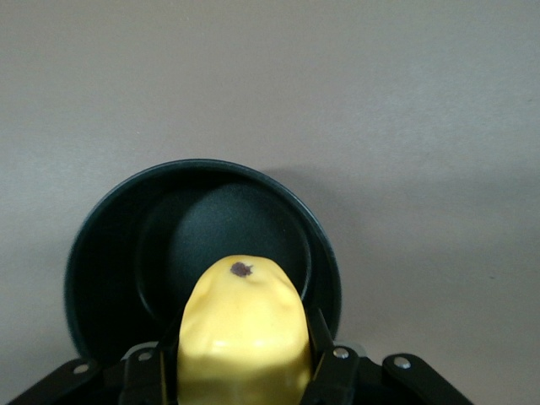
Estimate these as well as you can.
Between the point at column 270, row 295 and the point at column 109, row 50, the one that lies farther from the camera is the point at column 109, row 50.
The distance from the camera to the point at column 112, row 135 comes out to 28.4 centimeters.
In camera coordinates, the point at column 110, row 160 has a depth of 28.5 centimeters.
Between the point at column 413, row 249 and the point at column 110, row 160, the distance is 27.3 centimeters.
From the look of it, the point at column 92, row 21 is 27.9 centimeters from the camera.
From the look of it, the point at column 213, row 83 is 27.8 centimeters from the camera.
